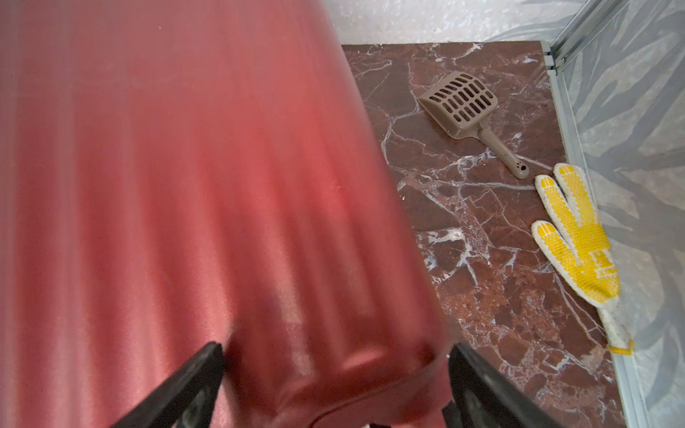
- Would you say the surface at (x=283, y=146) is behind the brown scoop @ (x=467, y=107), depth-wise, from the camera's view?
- no
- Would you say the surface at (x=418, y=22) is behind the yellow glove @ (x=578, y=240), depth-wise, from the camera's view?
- yes
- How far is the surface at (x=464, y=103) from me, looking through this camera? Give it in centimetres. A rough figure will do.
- 37 cm
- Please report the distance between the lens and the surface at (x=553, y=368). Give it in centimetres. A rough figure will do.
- 30 cm
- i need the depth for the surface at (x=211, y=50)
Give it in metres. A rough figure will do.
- 0.14 m
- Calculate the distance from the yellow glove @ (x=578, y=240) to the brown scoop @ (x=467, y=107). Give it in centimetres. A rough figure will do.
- 23 cm
